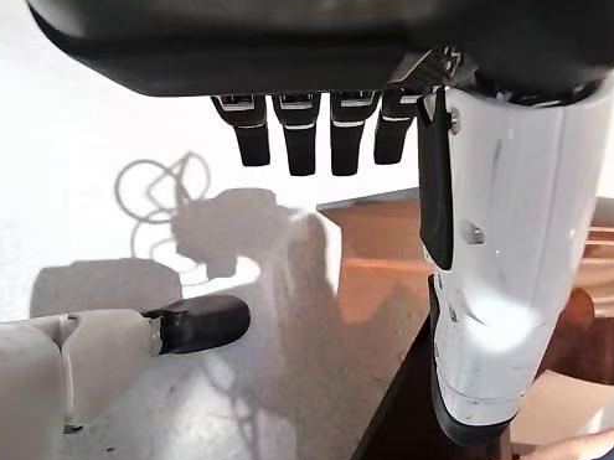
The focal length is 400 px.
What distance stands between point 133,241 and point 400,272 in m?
0.356

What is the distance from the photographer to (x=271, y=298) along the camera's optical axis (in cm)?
52.6

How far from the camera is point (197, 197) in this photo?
0.526 meters

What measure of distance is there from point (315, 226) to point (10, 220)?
36.6 centimetres

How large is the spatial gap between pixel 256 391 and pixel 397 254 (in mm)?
259

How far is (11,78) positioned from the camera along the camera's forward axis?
0.502 meters

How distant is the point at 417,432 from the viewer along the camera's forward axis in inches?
13.78

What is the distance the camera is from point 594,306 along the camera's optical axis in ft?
1.514

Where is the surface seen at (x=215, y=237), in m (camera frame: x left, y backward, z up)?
(0.119, -0.523, -0.009)

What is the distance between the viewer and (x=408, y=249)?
22.86 inches

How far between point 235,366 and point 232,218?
183 millimetres

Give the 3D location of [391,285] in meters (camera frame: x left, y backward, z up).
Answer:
(-0.118, -0.566, -0.078)

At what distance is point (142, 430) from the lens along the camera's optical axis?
0.470 metres

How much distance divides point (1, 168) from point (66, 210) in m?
0.090

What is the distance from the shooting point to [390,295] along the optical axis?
0.563 m

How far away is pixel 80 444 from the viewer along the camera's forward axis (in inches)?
17.97

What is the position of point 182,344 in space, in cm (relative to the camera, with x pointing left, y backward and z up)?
(13.6, -45.4, -12.4)

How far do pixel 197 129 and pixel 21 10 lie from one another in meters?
0.273
